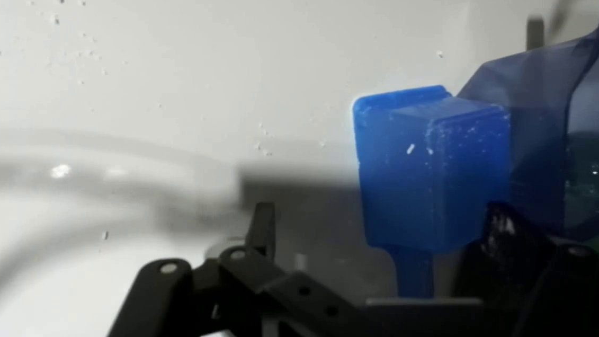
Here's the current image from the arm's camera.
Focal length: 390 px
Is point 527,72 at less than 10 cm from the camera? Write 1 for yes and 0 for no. 0
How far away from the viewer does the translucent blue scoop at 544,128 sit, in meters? 0.167
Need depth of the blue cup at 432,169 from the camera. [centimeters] 15.1
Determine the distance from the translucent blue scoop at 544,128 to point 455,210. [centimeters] 5.8
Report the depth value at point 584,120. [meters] 0.166
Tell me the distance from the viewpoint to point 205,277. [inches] 4.4
